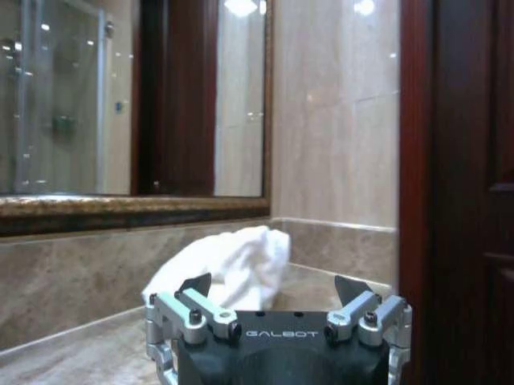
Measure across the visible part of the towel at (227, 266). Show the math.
Real size ≈ 22.9 cm
Edges: (166, 262), (284, 270)
Apparent size = √((284 − 166)² + (270 − 262)²) = 118 px
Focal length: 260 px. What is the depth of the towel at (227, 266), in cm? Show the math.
Depth = focal length × real size / apparent size = 260 × 22.9 / 118 = 50.5 cm
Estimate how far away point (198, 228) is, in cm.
63.9
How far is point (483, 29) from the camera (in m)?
0.694
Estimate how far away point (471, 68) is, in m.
0.706
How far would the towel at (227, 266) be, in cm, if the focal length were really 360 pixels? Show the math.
Depth = focal length × real size / apparent size = 360 × 22.9 / 118 = 69.9 cm
